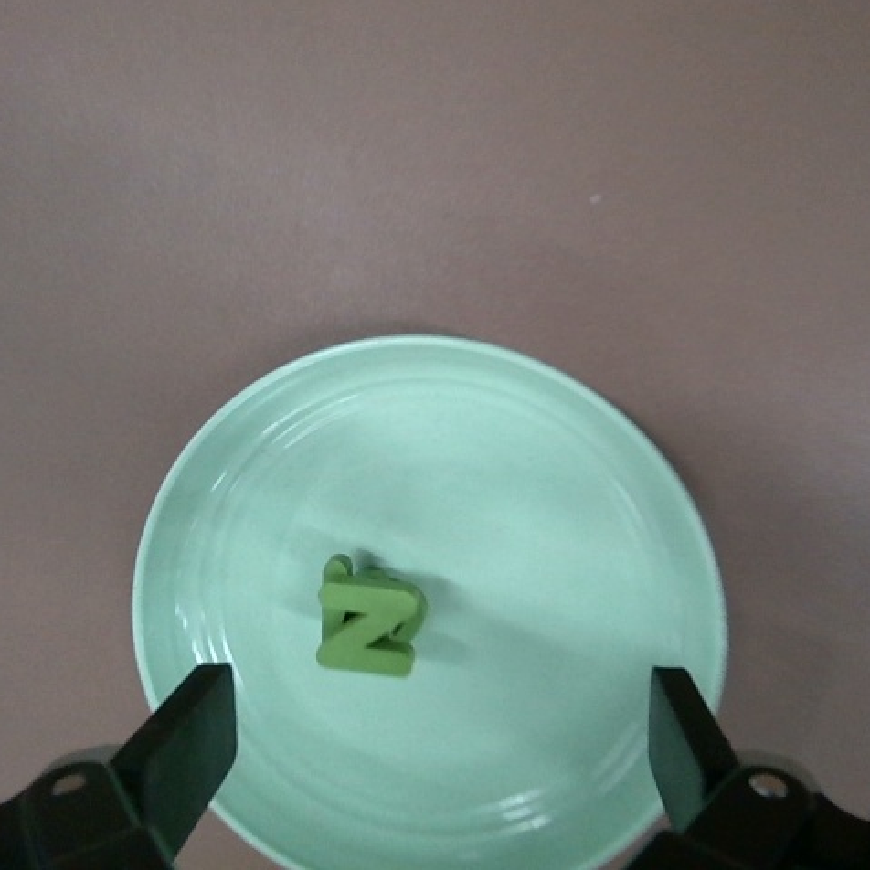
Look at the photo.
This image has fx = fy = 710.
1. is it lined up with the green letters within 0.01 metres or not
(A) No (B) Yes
A
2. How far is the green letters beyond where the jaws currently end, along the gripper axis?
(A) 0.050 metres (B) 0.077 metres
B
